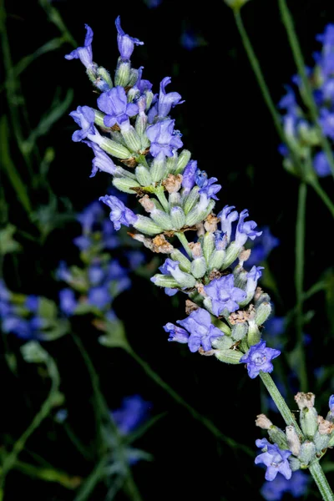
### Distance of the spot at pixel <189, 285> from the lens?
about 200 mm

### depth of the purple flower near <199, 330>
about 191 mm

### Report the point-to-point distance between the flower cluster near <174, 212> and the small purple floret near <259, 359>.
about 37 mm

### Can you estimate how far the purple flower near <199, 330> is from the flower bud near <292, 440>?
about 31 mm

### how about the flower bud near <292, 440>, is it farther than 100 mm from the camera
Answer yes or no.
yes

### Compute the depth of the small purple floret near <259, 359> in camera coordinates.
about 188 mm

